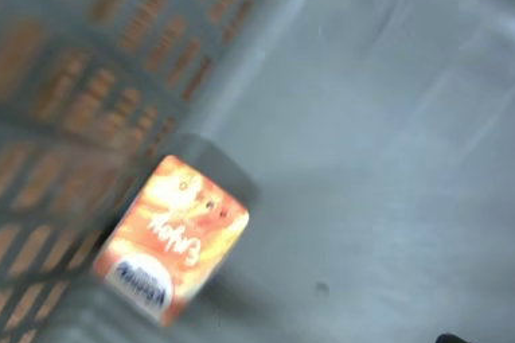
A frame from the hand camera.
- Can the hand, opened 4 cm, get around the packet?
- Nope
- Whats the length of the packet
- 7.8 cm
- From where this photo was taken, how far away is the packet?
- 22.8 cm
